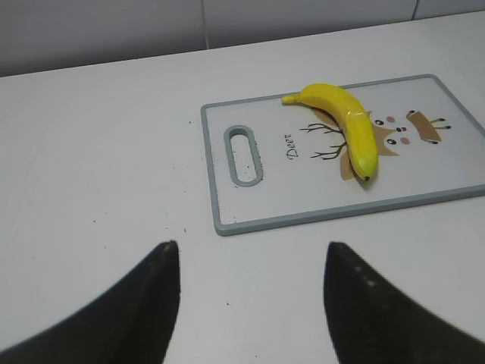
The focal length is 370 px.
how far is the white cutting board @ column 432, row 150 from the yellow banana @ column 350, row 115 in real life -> approx. 4.4 in
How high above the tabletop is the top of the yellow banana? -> approx. 1.6 in
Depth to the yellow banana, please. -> approx. 18.8 in
